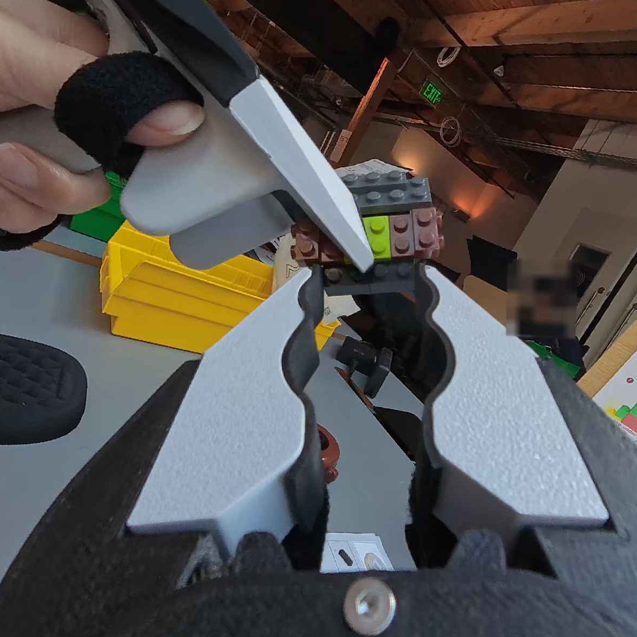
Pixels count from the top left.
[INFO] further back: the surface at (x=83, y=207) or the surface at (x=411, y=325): the surface at (x=411, y=325)
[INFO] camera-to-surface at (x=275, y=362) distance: 95 millimetres
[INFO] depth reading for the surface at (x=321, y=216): 135 millimetres
